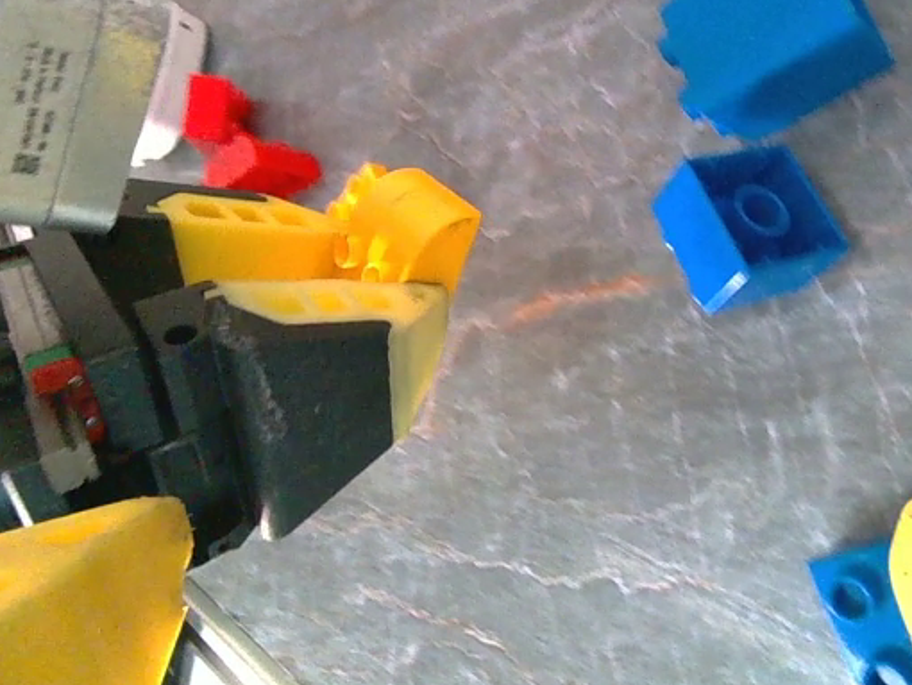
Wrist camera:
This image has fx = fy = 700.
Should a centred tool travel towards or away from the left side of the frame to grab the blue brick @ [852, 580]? away from
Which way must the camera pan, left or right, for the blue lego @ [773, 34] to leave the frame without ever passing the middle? left
